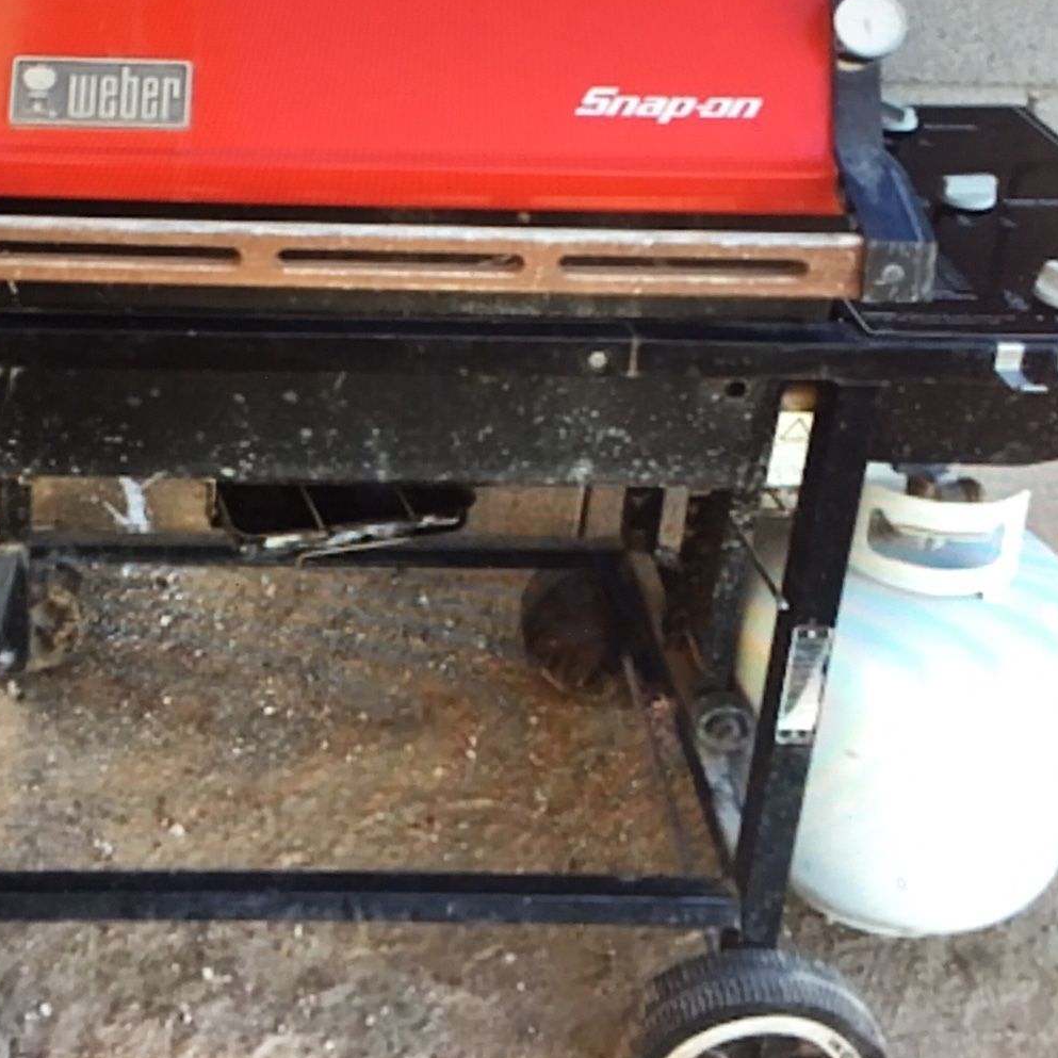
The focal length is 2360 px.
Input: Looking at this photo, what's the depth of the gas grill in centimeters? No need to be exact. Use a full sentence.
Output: The depth at the gas grill is 175 cm.
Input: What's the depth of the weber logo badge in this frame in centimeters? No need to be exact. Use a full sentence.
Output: The image puts the weber logo badge at a depth of 173 cm.
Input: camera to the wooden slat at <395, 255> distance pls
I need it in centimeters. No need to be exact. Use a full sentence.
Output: The depth of the wooden slat at <395, 255> is 175 cm.
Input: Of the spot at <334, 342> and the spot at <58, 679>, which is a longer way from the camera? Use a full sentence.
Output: Between the spot at <334, 342> and the spot at <58, 679>, the one lying at greater depth is the spot at <58, 679>.
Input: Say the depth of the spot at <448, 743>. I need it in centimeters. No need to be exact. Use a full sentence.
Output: Judging by eye, the spot at <448, 743> is 245 cm from the camera.
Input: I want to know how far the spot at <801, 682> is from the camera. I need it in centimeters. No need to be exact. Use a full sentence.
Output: Looking through the camera, the spot at <801, 682> is about 204 cm away.
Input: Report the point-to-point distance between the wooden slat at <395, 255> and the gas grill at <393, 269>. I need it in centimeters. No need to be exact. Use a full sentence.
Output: From the wooden slat at <395, 255> to the gas grill at <393, 269> it is 1 cm.
